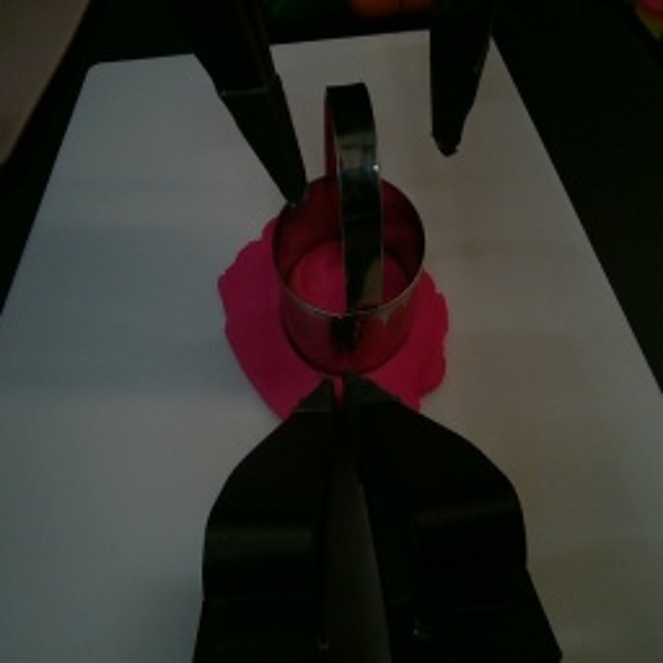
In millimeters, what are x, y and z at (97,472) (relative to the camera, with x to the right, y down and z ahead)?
(-89, 38, 150)

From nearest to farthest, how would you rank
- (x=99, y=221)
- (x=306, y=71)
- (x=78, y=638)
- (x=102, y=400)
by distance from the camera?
1. (x=78, y=638)
2. (x=102, y=400)
3. (x=99, y=221)
4. (x=306, y=71)

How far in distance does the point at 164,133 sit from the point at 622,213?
0.824 ft

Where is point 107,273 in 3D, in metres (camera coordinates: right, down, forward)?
(-0.108, -0.023, 0.191)

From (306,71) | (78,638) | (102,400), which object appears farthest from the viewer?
(306,71)

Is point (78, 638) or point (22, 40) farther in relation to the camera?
point (22, 40)

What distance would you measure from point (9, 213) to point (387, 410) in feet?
0.721

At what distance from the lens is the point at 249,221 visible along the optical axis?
0.668 ft

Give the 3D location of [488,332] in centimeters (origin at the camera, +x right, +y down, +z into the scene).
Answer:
(6.6, -0.1, 17.3)

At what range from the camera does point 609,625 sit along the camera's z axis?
0.127 m

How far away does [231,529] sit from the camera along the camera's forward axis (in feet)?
0.234

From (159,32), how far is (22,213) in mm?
141

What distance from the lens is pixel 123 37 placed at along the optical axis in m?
0.282

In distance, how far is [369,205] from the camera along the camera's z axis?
11.5 centimetres

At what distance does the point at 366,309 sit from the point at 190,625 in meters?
0.094

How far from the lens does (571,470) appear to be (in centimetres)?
14.8

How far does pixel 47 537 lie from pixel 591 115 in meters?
0.309

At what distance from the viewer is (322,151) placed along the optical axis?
22.3 cm

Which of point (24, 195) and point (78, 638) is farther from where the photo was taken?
point (24, 195)

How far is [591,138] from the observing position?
0.745ft

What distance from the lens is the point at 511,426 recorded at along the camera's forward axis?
15.4 cm

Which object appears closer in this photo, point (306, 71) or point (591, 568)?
point (591, 568)

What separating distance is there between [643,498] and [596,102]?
18.5cm
